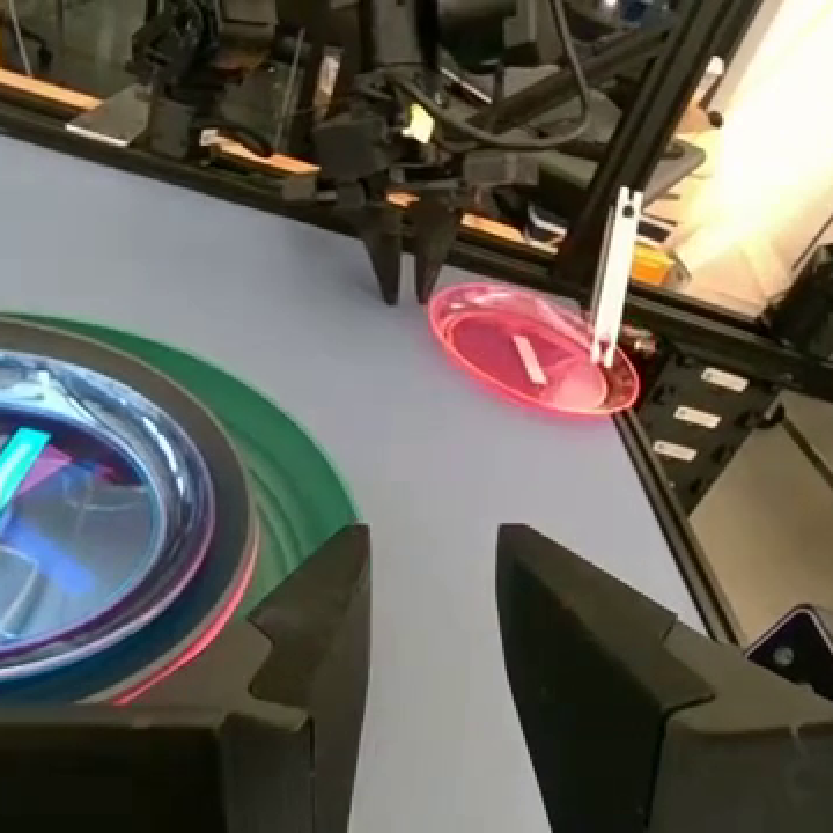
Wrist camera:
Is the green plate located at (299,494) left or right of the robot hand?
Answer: left
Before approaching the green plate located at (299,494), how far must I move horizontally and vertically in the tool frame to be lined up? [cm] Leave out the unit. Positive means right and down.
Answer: (-3.6, 7.6)
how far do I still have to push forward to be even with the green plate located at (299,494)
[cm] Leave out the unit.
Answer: 18.3
